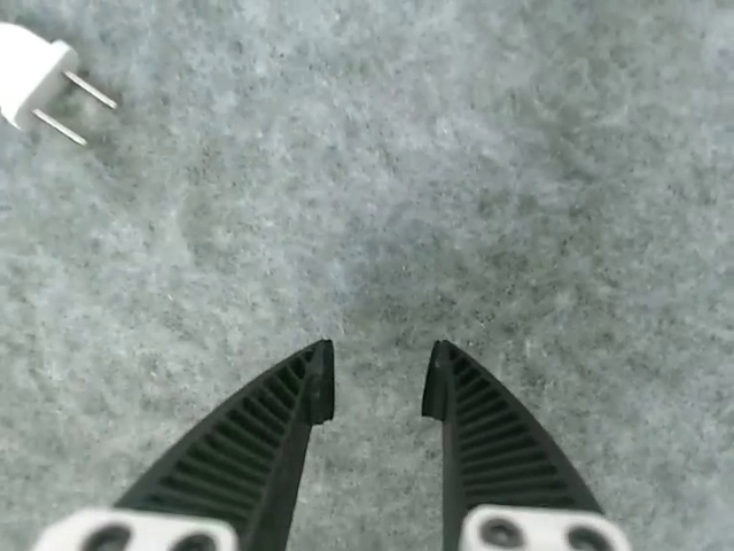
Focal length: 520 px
Looking at this photo, what's the depth of the spot at (406, 40)? Measure in m. Digits only.

0.152

Distance of the spot at (109, 428) relative to the spot at (406, 40)? Measure in m. Digits only.

0.142

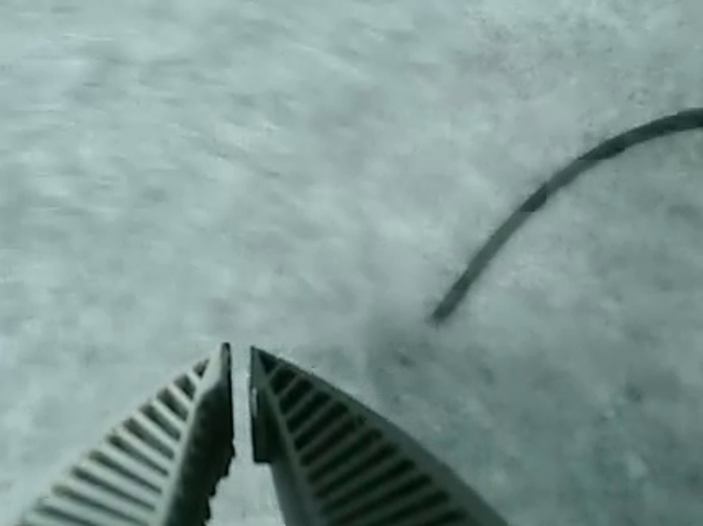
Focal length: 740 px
Looking at this photo, what's the depth of the spot at (322, 23)? Measure in m. Digits only.

0.161

Distance of the spot at (322, 23) relative to the spot at (552, 518)? Measure in m. Digits only.

0.109

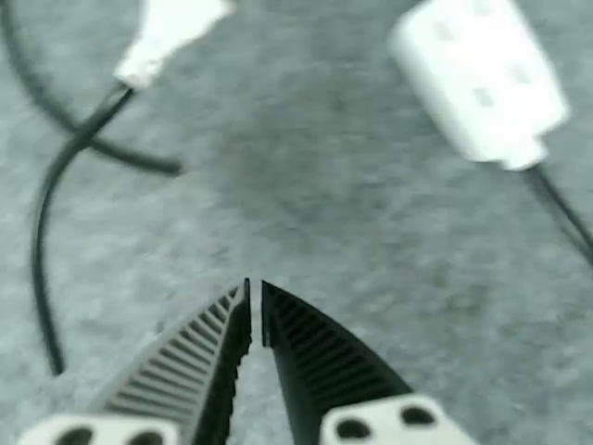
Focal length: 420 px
Looking at this photo, what's the depth of the spot at (88, 425)? Measure in m. Digits only.

0.069

Distance of the spot at (464, 413) relative to the spot at (278, 314)? Measure in m. Digits only.

0.081

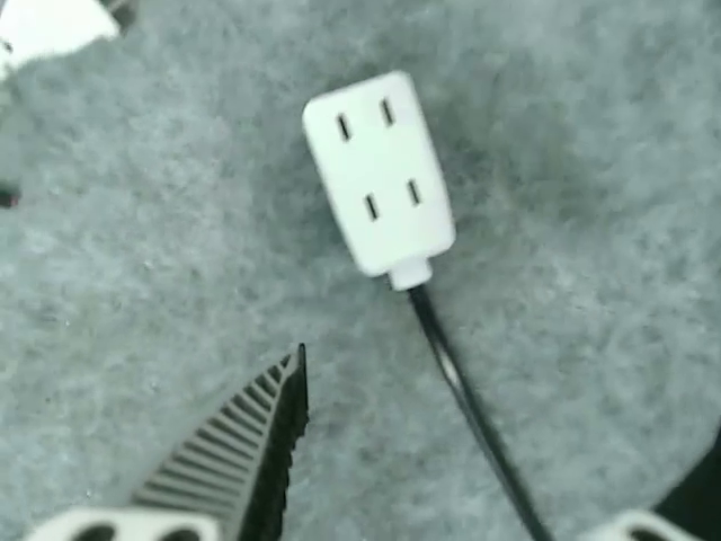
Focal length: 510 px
Looking at this photo, what's the depth of the spot at (513, 433)? Measure in m. Digits only.

0.156

Distance of the spot at (513, 433) relative to the spot at (568, 265)? Measure in m. Digits only.

0.054

